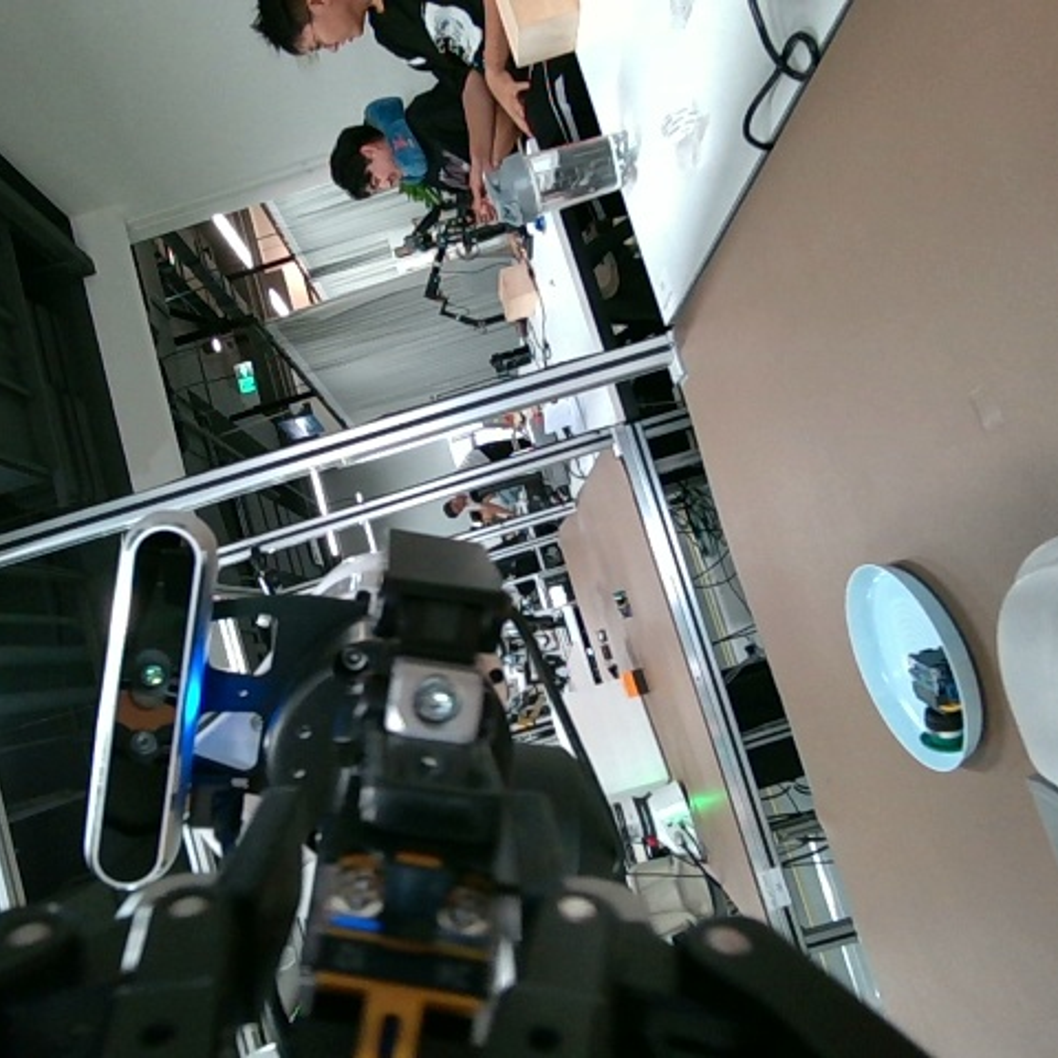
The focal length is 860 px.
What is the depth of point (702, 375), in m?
1.146
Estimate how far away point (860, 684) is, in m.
0.891
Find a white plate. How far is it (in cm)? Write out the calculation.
Location: (900, 618)
Edges: (865, 565), (963, 760)
Span in pixels = √((963 - 865)² + (760 - 565)²) = 218 px
Physical span ≈ 17.3 cm
Distance = focal length · physical span / span in pixels = 860 · 17.3 / 218 = 68.2 cm
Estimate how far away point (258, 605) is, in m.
0.283
